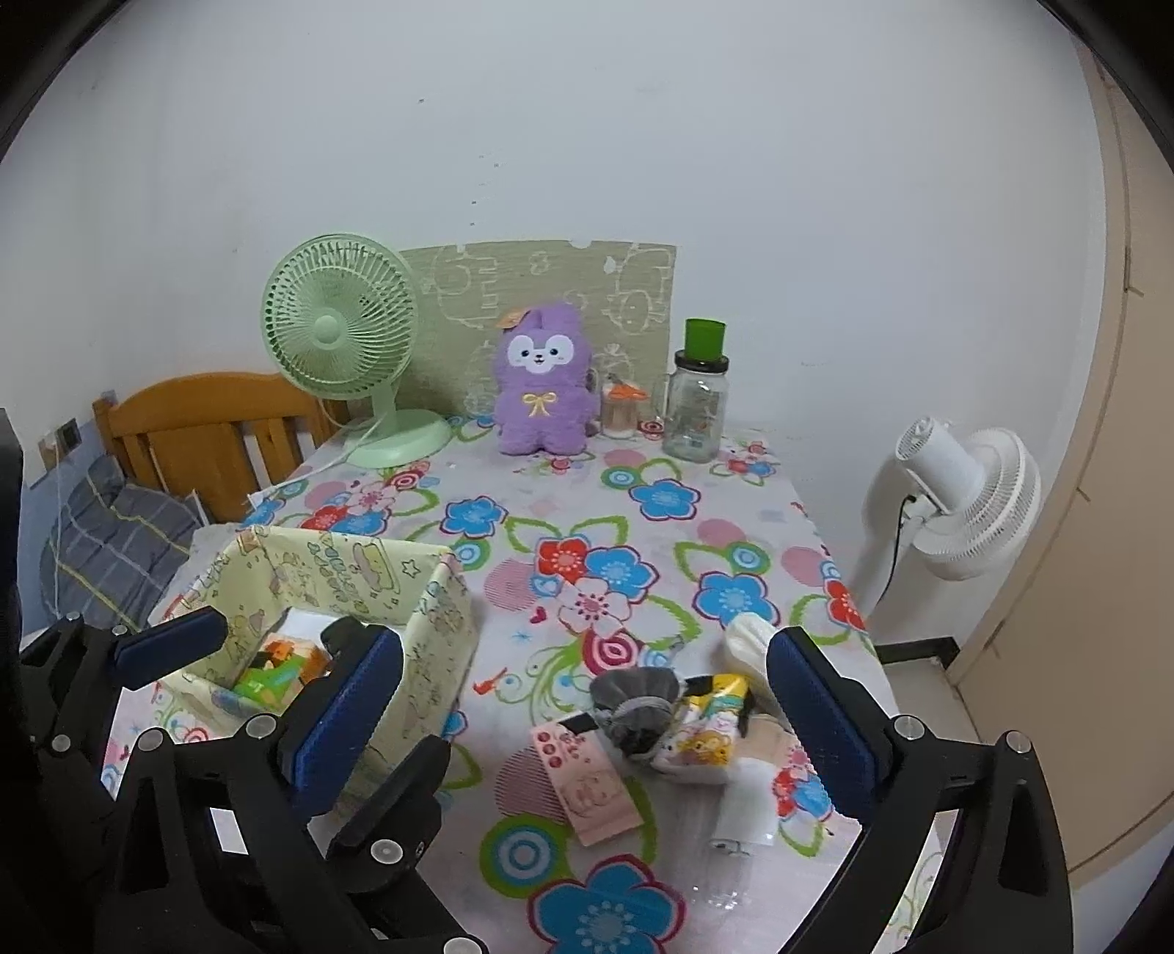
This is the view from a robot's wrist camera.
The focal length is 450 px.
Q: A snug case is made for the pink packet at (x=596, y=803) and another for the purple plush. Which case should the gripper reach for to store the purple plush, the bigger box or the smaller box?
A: the bigger box
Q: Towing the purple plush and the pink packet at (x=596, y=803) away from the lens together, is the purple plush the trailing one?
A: no
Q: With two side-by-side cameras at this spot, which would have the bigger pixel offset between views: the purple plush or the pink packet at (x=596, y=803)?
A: the pink packet
